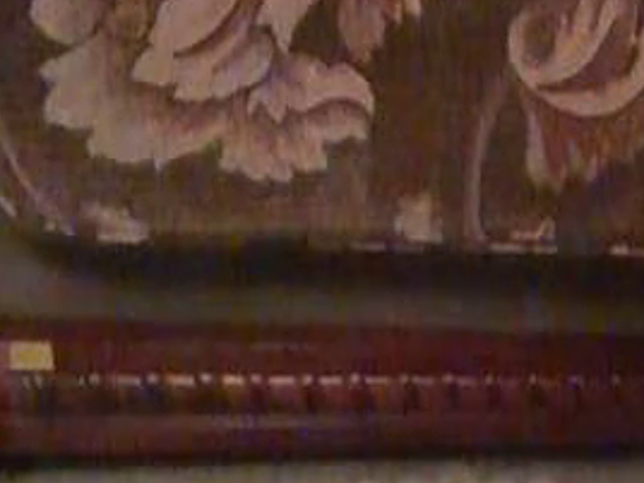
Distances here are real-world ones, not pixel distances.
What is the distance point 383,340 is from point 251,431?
0.13 m

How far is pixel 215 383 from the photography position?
673mm

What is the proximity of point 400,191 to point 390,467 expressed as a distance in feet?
1.09

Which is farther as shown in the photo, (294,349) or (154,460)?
(154,460)

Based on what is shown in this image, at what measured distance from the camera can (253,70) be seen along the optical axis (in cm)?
50.7

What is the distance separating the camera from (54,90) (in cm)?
50.7

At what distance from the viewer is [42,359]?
653 millimetres

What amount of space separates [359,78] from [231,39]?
0.08m

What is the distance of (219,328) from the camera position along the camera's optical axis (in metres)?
0.67

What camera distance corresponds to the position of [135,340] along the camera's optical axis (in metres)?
0.66

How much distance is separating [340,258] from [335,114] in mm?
148

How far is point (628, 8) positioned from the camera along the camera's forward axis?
512mm

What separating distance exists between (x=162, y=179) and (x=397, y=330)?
0.24m

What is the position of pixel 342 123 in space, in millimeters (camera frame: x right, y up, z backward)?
(16, 55, -517)

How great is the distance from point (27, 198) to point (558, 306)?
1.350 feet

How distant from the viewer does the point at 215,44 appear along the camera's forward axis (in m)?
0.50

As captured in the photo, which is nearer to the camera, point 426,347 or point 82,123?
point 82,123

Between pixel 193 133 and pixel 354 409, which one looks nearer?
pixel 193 133

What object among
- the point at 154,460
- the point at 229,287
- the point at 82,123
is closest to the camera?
the point at 82,123

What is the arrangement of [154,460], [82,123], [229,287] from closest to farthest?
[82,123] < [229,287] < [154,460]

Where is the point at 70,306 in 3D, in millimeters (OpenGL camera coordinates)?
(-183, -40, -651)

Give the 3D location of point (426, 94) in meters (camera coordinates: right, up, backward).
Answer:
(0.069, 0.071, -0.516)

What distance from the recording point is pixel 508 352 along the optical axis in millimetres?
685
